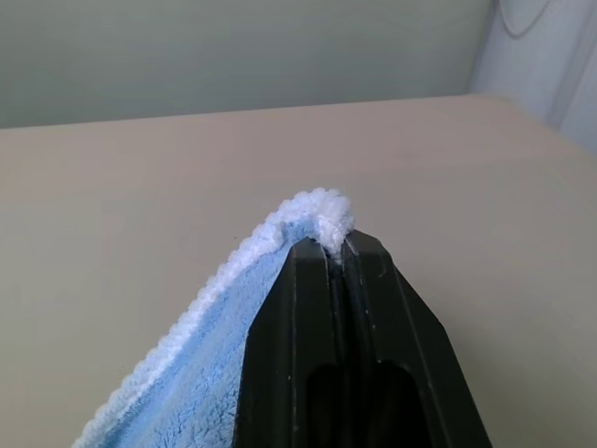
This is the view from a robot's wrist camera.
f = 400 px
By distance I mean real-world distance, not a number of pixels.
Going straight from the spot at (148,363) to the spot at (189,359) covers 0.023 m.
Depth-wise, of the spot at (366,319) and the spot at (117,419), the nearer is the spot at (366,319).
Checking the spot at (148,363) against the spot at (576,5), the one with less depth is the spot at (148,363).
Relative to the camera, the spot at (554,89) sits at a depth of 0.608 m.
The distance between the lens and the spot at (218,411) is 0.099 m.
